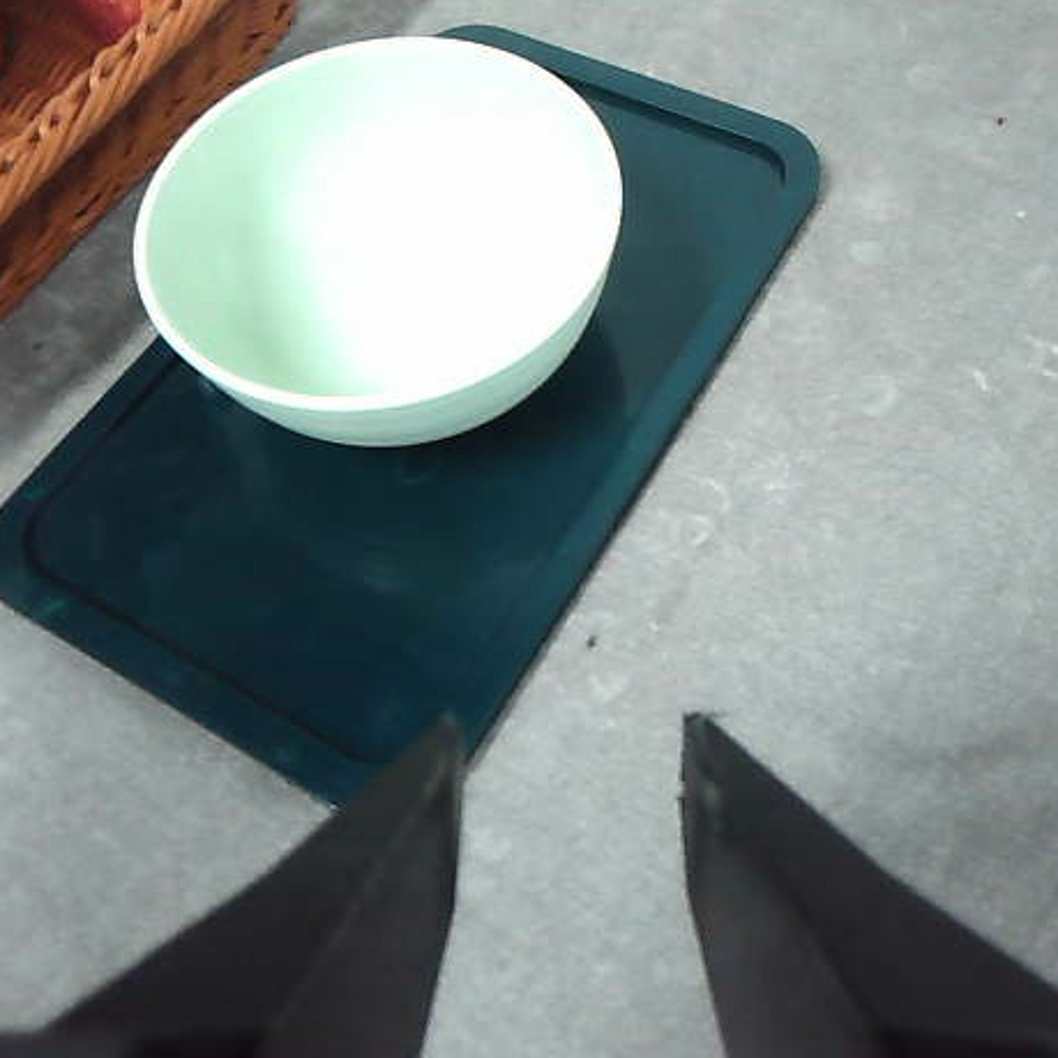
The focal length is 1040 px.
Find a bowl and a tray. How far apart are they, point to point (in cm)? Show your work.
Bowl: at (376, 238), depth ≈ 34.0 cm
Tray: at (321, 598), depth ≈ 29.7 cm
Gap in the image plane ≈ 11.3 cm
Depth gap = 34.0 − 29.7 = 4.3 cm
Straight-line distance = √(gap in the image plane² + depth gap²) = √(11.3² + 4.3²) = 12.1 cm
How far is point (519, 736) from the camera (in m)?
0.278
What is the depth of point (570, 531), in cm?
29.9
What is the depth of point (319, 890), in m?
0.085
